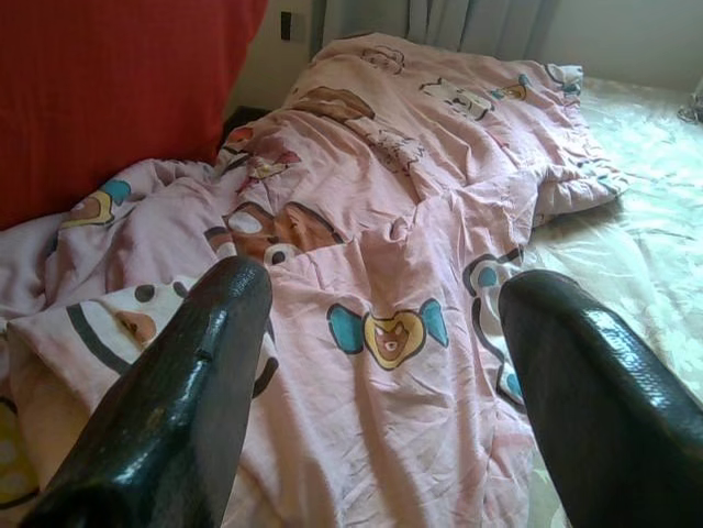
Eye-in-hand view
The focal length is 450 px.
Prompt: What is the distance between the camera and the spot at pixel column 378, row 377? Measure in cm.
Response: 40.2 cm from the camera.

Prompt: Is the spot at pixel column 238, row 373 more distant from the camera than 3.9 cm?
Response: yes

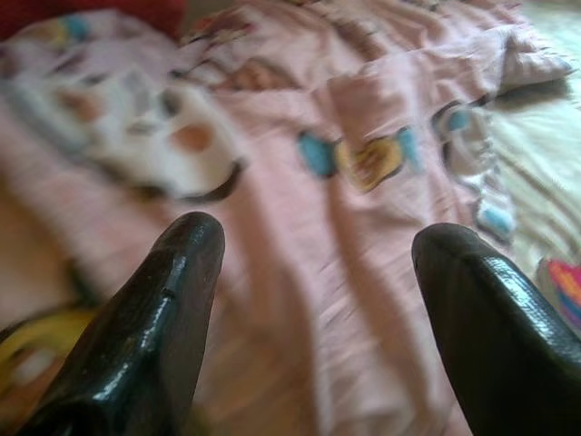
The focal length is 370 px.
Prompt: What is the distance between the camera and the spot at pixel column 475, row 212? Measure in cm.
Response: 35.0 cm from the camera.

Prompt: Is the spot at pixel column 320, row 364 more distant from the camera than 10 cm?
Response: yes

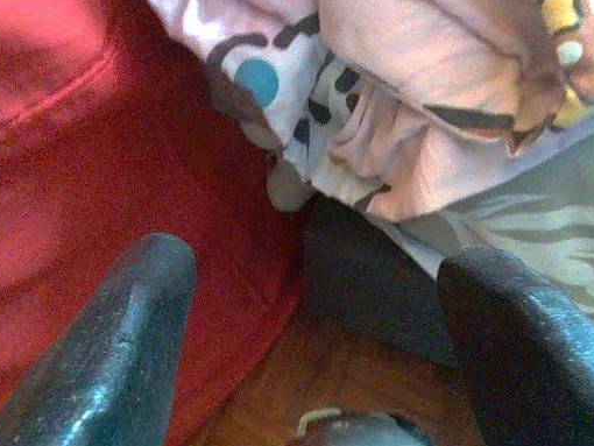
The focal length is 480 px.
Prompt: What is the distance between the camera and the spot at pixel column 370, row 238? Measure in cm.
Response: 43.1 cm from the camera.

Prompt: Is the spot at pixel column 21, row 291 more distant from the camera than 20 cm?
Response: yes

